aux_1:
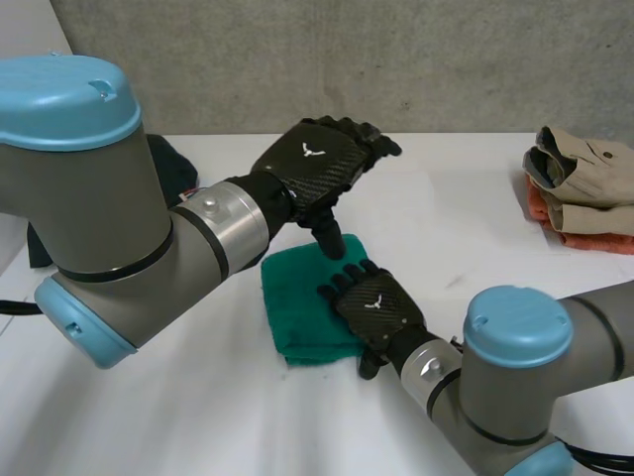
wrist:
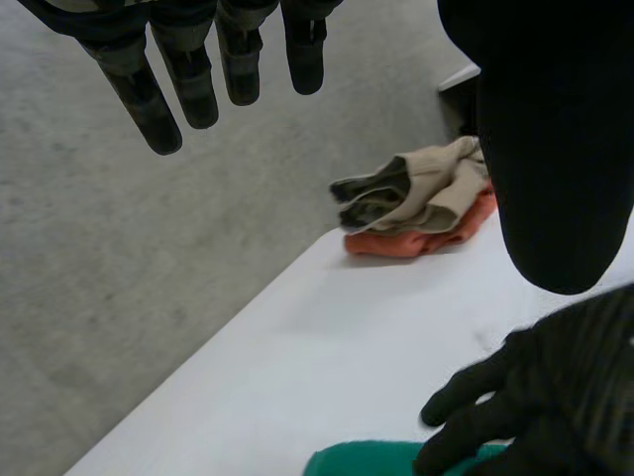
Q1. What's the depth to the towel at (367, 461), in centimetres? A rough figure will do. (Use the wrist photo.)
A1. 26 cm

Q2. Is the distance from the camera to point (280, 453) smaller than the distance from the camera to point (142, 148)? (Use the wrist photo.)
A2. yep

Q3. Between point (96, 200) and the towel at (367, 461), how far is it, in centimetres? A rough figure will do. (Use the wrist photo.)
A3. 57 cm

